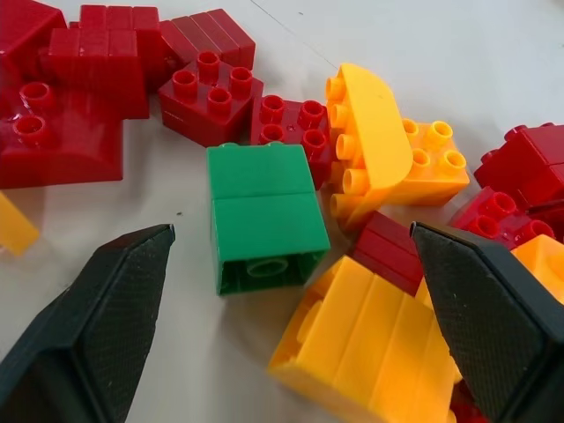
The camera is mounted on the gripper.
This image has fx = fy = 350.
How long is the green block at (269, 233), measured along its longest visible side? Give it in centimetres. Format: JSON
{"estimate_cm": 4.5}
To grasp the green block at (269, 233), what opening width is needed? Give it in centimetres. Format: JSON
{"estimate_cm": 3.1}
